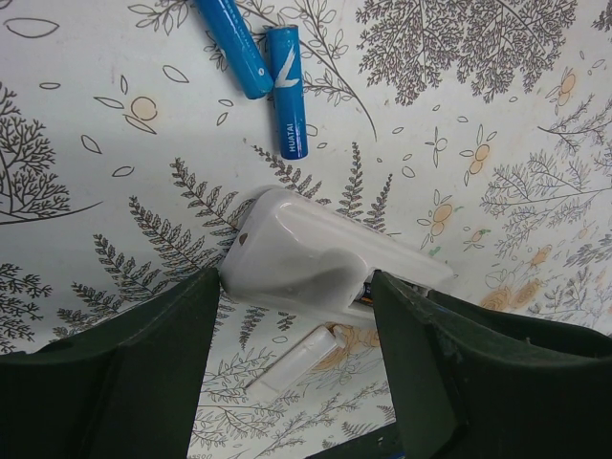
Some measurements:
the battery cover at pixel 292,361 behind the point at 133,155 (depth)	88 mm.
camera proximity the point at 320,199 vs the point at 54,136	The point at 54,136.
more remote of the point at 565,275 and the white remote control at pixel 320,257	The point at 565,275.
